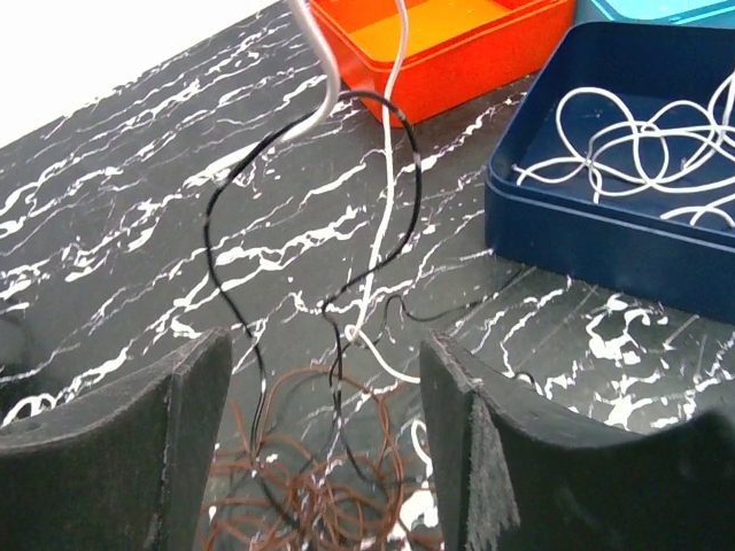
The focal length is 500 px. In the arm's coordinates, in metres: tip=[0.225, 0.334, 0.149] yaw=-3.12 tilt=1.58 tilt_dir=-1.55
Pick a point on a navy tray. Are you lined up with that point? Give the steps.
Navy tray: pixel (713, 270)
Spot straight below the gripper: (389, 483)
Gap right in the image ≈ 0.172 m
Gap up in the image ≈ 0.073 m
Image right, in the arm's axes = (cos(yaw), sin(yaw)) = (cos(-3.12), sin(-3.12)) = (-1.000, -0.022)
Image up, in the arm's axes = (-sin(yaw), cos(yaw)) = (0.022, -1.000)
Move = gap right × image right + gap up × image up = 0.172 × (-1.000, -0.022) + 0.073 × (0.022, -1.000) = (-0.170, -0.077) m
Target = tip + move = (0.225, 0.334) + (-0.170, -0.077) = (0.055, 0.257) m
Length of the move = √((-0.170)² + (-0.077)²) = 0.187 m
Lined up (within 0.02 m)? 0.187 ≥ 0.02, so no
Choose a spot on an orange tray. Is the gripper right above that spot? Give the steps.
Orange tray: pixel (480, 40)
Spot straight below the gripper: (389, 483)
Gap right in the image ≈ 0.104 m
Gap up in the image ≈ 0.308 m
Image right, in the arm's axes = (cos(yaw), sin(yaw)) = (cos(-3.12), sin(-3.12)) = (-1.000, -0.022)
Image up, in the arm's axes = (-sin(yaw), cos(yaw)) = (0.022, -1.000)
Move = gap right × image right + gap up × image up = 0.104 × (-1.000, -0.022) + 0.308 × (0.022, -1.000) = (-0.097, -0.310) m
Target = tip + move = (0.225, 0.334) + (-0.097, -0.310) = (0.128, 0.024) m
Length of the move = √((-0.097)² + (-0.310)²) = 0.325 m
Lined up (within 0.02 m)? 0.325 ≥ 0.02, so no
